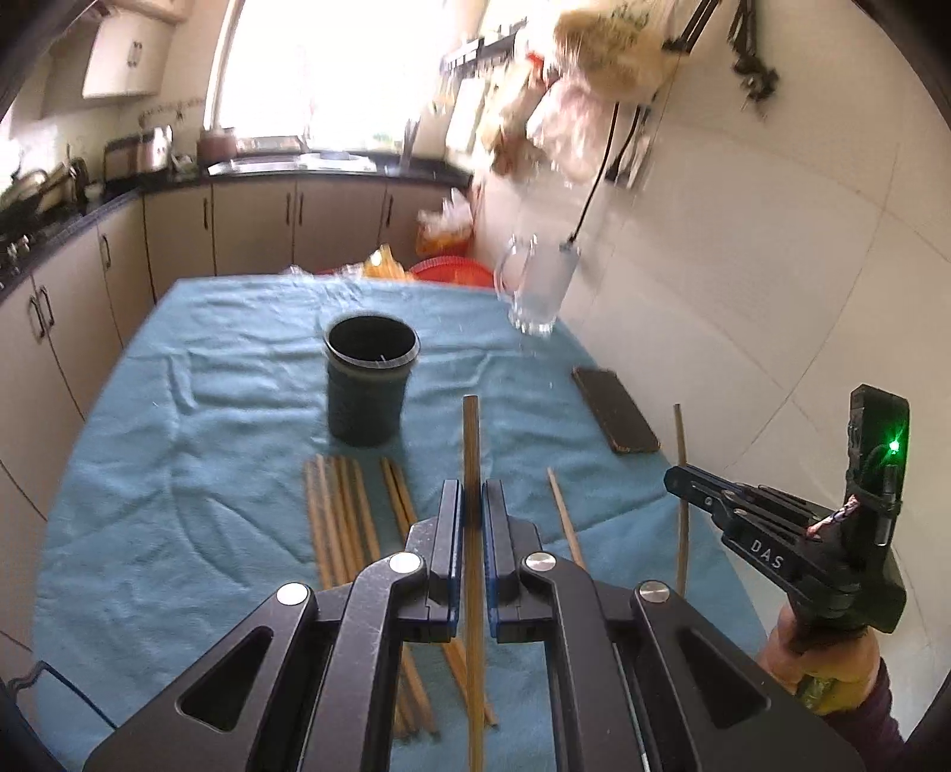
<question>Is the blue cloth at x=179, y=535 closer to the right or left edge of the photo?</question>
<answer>Left</answer>
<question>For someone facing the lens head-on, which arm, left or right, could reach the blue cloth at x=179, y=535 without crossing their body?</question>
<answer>Right</answer>
